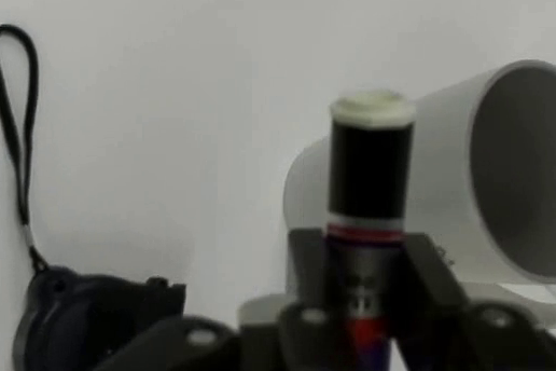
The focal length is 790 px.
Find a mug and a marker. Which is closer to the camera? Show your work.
Mug: at (512, 154), depth ≈ 34.9 cm
Marker: at (373, 113), depth ≈ 15.0 cm
Compare the depths: 15.0 < 34.9
Closer to the camera: marker
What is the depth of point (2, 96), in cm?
32.7
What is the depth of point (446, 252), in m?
0.309
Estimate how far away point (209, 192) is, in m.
0.374
